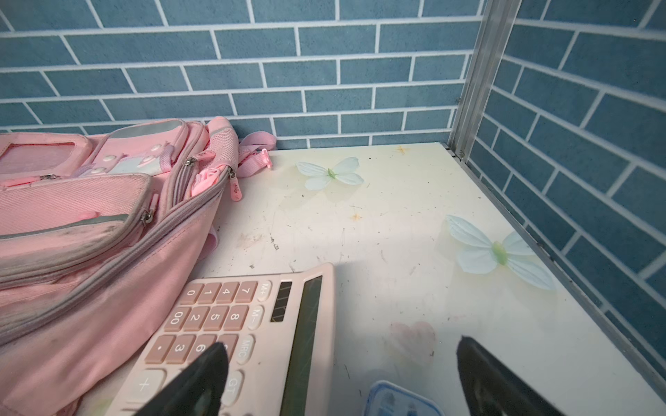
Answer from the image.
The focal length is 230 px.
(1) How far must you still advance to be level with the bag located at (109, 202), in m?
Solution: ~0.155 m.
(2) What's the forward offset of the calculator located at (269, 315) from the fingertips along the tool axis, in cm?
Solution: ~6.7 cm.
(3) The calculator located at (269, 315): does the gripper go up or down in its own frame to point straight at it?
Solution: Down.
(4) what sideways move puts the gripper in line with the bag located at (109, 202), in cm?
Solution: Left by 22.5 cm.
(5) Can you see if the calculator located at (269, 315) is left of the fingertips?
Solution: Yes.
